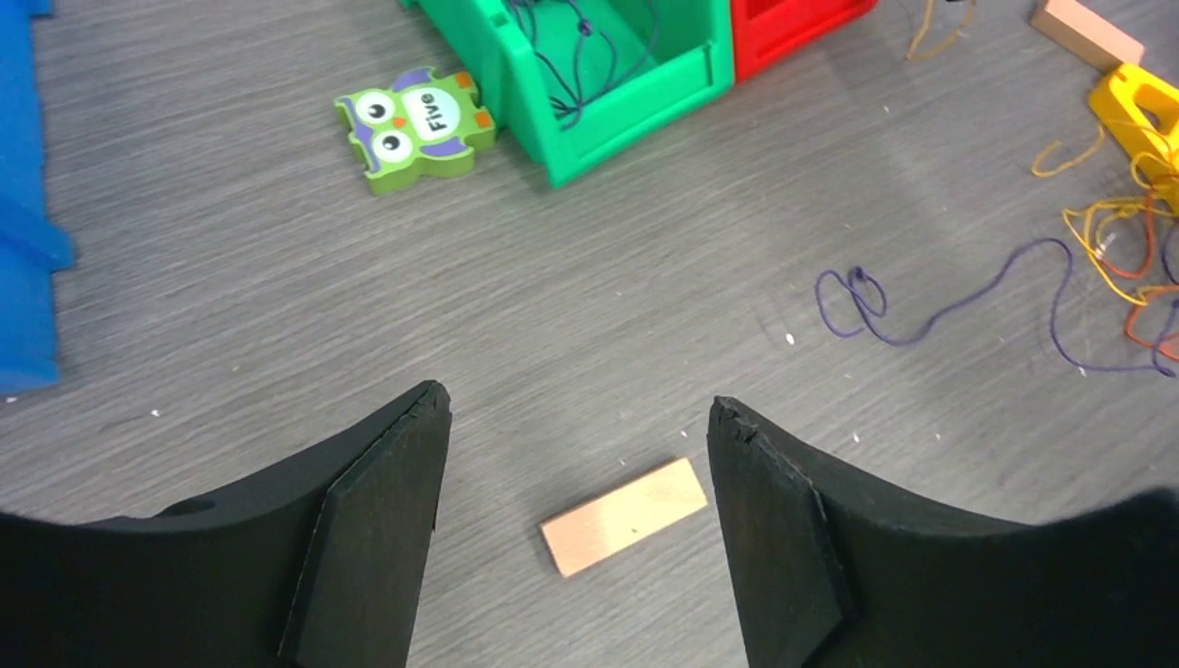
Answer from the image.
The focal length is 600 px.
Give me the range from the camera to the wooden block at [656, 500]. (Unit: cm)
27.5 cm from the camera.

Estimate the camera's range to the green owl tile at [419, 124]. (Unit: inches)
That's 11.7 in.

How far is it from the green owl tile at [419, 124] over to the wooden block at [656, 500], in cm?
The distance is about 21.5 cm.

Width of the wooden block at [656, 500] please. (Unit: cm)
About 2.5 cm.

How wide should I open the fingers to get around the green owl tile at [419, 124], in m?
About 0.066 m, judging by the image.

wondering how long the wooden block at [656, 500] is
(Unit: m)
0.074 m or so.

